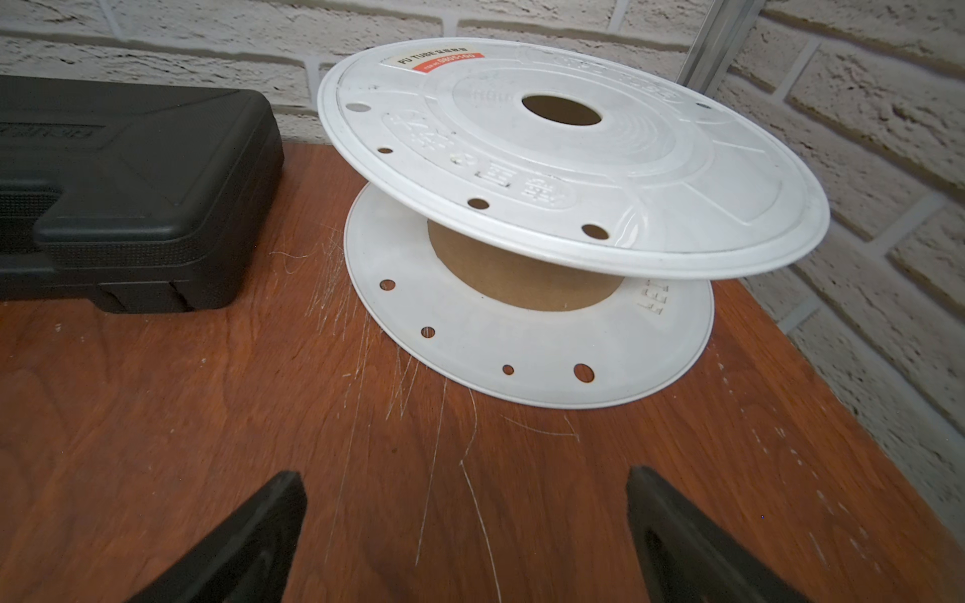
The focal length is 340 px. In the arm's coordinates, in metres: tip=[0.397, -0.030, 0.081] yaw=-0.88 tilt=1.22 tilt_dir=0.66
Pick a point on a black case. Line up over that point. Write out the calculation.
Black case: at (142, 172)
Spot straight below the gripper: (459, 542)
Error right in the picture ≈ -0.184 m
Error up in the picture ≈ 0.147 m
Picture right, in the arm's axes = (cos(yaw), sin(yaw)) = (cos(-0.88), sin(-0.88)) = (0.637, -0.771)
Picture up, in the arm's axes = (-sin(yaw), cos(yaw)) = (0.771, 0.637)
Move = error right * picture right + error up * picture up = -0.184 * (0.637, -0.771) + 0.147 * (0.771, 0.637) = (-0.004, 0.236) m
Target = tip + move = (0.397, -0.030) + (-0.004, 0.236) = (0.393, 0.206) m
Distance to move = sqrt((-0.004)^2 + 0.236^2) = 0.236 m
Lined up to begin with (within 0.02 m)? 0.236 >= 0.02, so no
